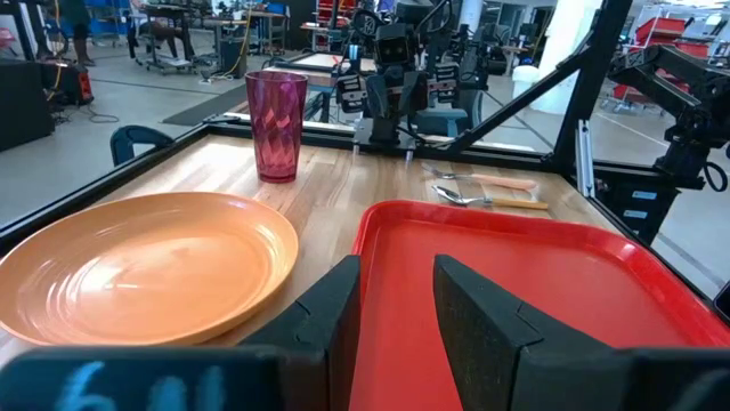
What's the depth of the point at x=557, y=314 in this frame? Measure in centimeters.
36.0 centimeters

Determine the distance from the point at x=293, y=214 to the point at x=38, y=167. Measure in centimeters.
312.3 centimeters

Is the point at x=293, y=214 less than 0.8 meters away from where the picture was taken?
yes

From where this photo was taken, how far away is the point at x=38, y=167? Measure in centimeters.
262.8 centimeters

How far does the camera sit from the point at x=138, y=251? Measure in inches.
15.6 inches

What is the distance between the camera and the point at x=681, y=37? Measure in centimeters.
432.1 centimeters

